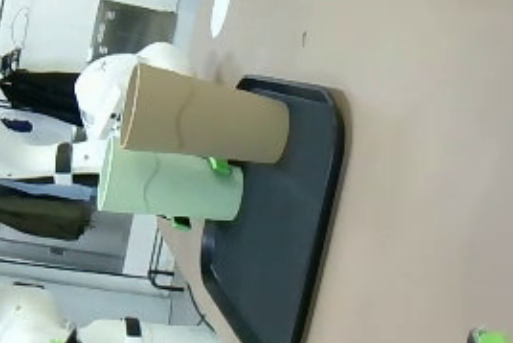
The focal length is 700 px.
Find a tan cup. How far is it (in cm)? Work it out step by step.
Position in the image: (175, 112)
Opposite edges: (124, 104), (285, 137)
Size in the image = √((285 − 124)² + (137 − 104)²) = 164 px
True size ≈ 16.3 cm
Distance = focal length × true size / size in the image = 700 × 16.3 / 164 = 69.6 cm
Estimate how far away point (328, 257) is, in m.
0.565
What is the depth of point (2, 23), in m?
4.147
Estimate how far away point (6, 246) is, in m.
4.399
